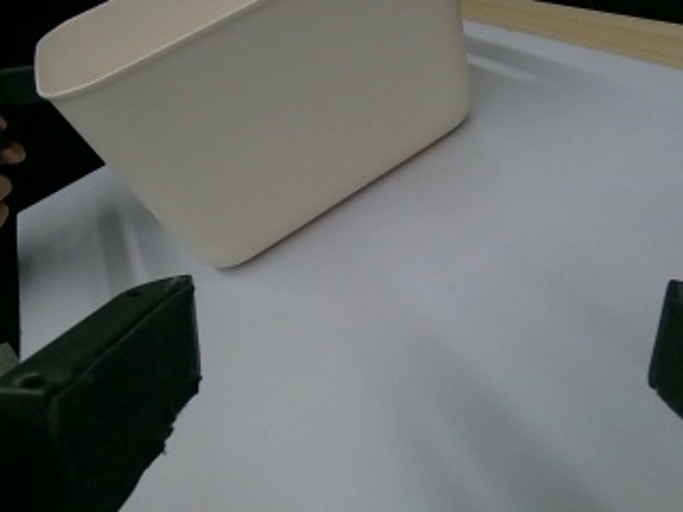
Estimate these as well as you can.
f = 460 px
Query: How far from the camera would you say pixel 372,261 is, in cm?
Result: 29 cm
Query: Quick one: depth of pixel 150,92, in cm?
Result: 24 cm
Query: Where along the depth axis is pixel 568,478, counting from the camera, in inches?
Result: 7 in
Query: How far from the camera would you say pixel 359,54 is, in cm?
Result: 28 cm
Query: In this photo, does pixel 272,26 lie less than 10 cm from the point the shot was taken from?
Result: no
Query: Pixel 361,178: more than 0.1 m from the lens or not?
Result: yes
